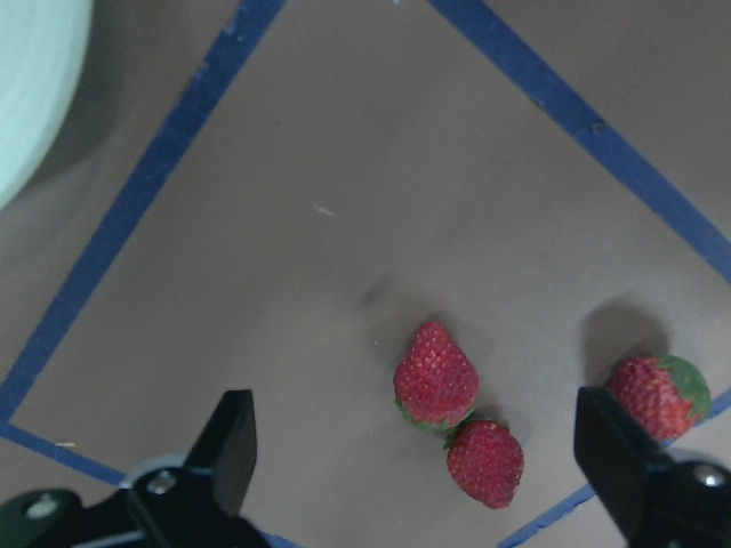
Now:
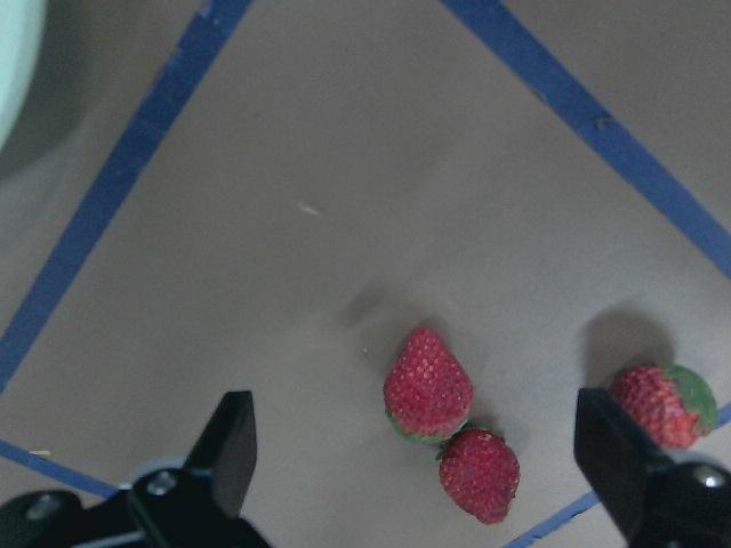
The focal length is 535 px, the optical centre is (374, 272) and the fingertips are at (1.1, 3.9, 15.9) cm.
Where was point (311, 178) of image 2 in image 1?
[326, 181]
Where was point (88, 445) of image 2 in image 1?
[110, 437]
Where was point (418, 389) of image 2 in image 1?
[426, 379]
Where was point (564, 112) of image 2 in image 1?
[561, 118]
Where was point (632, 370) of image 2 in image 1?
[629, 360]
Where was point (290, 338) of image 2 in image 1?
[304, 332]
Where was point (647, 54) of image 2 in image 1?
[637, 65]
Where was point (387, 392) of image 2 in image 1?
[397, 381]
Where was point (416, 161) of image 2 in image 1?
[424, 165]
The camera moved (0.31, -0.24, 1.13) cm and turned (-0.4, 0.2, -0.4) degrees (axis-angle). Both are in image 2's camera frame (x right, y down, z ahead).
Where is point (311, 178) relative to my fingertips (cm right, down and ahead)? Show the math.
Same point in image 1: (326, 181)
Lens distortion: small
With the camera's turn undone = (326, 181) rotated by (0.4, -0.2, 0.4) degrees = (325, 177)
Parallax in x = 325 - 311 = 14 px
Pixels from centre = 325 - 374 = -49 px
Depth = (focal length * move right - pixels from centre * move ahead) / parallax = (535 * 0.31 - (-49) * 1.13) / 14 = (165.85 - (-55.37)) / 14 = 221.22 / 14 = 15.8 cm
Right of the camera = (x - centre x) * depth / focal length = (311 - 374) * 15.8 / 535 = -1.9 cm
Down from the camera = (y - centre y) * depth / focal length = (178 - 272) * 15.8 / 535 = -2.8 cm
From the fingertips = (right, down, depth) - fingertips = (-1.9, -2.8, 15.8) - (1.1, 3.9, 15.9) = (-3.0, -6.7, -0.1) cm
Between the fingers? no
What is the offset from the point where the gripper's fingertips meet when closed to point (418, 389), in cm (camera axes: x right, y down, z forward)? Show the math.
Same point in image 1: (426, 379)
Lens distortion: small
With the camera's turn undone = (426, 379) rotated by (0.4, -0.2, 0.4) degrees = (423, 375)
Parallax in y = 375 - 389 = -14 px
Pixels from centre = 375 - 272 = 103 px
Depth = (focal length * move down - pixels from centre * move ahead) / parallax = (535 * (-0.24) - 103 * 1.13) / (-14) = (-128.4 - 116.39) / (-14) = -244.79 / (-14) = 17.5 cm
Right of the camera = (x - centre x) * depth / focal length = (418 - 374) * 17.5 / 535 = 1.4 cm
Down from the camera = (y - centre y) * depth / focal length = (389 - 272) * 17.5 / 535 = 3.8 cm
From the fingertips = (right, down, depth) - fingertips = (1.4, 3.8, 17.5) - (1.1, 3.9, 15.9) = (0.3, -0.1, 1.6) cm
Between the fingers? maybe
